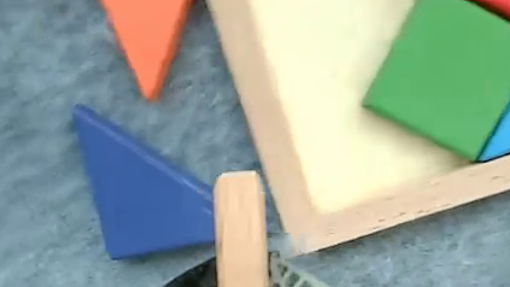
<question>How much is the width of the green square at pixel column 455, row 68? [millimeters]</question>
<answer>34 mm</answer>
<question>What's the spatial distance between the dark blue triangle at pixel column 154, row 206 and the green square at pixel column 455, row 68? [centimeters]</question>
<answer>9.3 cm</answer>
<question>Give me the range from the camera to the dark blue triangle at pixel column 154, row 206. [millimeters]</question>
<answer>162 mm</answer>
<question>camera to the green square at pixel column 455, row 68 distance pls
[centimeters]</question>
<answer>14.6 cm</answer>
